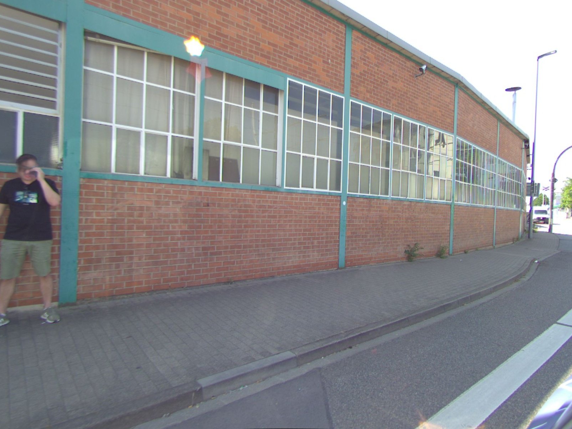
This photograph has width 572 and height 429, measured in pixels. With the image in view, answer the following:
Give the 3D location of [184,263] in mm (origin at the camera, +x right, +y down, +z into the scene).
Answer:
(-1498, 693, 5256)

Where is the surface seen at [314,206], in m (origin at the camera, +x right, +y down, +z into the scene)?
(0.56, -0.15, 6.99)

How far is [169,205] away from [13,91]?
2172mm

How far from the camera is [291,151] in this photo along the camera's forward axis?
21.4ft

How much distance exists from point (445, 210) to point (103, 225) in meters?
9.13

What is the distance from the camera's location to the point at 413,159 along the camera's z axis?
1058cm

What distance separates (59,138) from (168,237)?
5.94ft

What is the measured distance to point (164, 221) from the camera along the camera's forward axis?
16.7ft

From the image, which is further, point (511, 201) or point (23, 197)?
point (511, 201)

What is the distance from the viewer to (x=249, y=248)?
19.8 ft

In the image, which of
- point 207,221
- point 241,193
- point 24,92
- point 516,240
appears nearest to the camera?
point 24,92

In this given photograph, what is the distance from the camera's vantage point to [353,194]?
7.67 m

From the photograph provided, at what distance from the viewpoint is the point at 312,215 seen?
6.95 metres

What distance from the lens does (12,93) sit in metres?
3.97

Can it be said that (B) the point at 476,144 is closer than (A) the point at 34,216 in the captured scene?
No

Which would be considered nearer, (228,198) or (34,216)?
(34,216)

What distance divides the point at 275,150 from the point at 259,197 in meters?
0.97

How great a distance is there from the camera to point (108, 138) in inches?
189

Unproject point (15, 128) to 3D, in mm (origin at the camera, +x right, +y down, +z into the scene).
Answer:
(-3514, -1071, 4595)

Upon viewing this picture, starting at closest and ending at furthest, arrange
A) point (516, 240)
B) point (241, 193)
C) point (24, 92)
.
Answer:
point (24, 92), point (241, 193), point (516, 240)

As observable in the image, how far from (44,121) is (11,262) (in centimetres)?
186

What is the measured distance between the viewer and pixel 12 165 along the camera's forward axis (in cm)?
369

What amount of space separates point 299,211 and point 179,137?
2.54 meters
